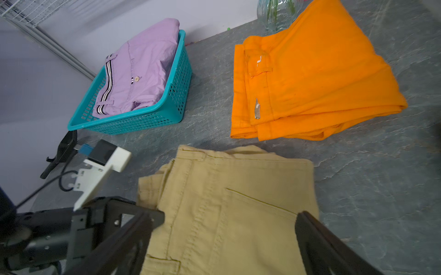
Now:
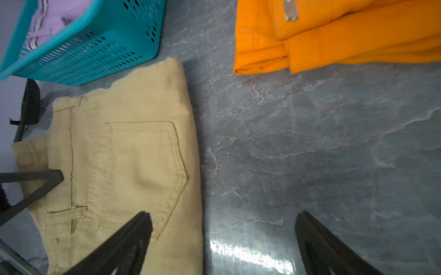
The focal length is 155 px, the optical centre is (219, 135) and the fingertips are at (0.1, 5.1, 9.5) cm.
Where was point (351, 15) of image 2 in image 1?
[282, 118]
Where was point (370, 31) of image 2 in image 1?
[290, 126]
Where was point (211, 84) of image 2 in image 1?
[216, 142]
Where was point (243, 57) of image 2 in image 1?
[235, 130]
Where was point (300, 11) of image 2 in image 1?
[260, 115]
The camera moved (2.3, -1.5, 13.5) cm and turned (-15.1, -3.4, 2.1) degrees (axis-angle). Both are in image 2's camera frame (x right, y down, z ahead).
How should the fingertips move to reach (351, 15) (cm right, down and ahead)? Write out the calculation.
Match in image 1: (282, 118)
Lens distortion: small, but non-square pixels can throw off triangulation
Depth by eye ≈ 12.8 cm
Right of the camera ≈ 11.0 cm
Down from the camera ≈ -9.3 cm
From the fingertips = (right, down, depth) - fingertips = (11.0, -9.3, 12.8) - (0.1, 5.1, 9.5) = (10.9, -14.4, 3.3) cm
Would closing now pinch that exact spot? no
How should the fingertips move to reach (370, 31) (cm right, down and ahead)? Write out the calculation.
Match in image 1: (290, 126)
Lens distortion: small
With the camera's turn undone = (290, 126) rotated by (15.1, 3.4, -2.1) degrees = (305, 79)
Disparity in x = 305 - 370 = -65 px
Pixels from centre = 305 - 219 = 86 px
Depth = (focal length * move right - pixels from centre * move ahead) / disparity = (155 * 2.3 - 86 * 13.5) / (-65) = (356.5 - 1161) / (-65) = -804.5 / (-65) = 12.4 cm
Right of the camera ≈ 12.2 cm
Down from the camera ≈ -7.8 cm
From the fingertips = (right, down, depth) - fingertips = (12.2, -7.8, 12.4) - (0.1, 5.1, 9.5) = (12.1, -12.9, 2.9) cm
Would closing now pinch that exact spot? no
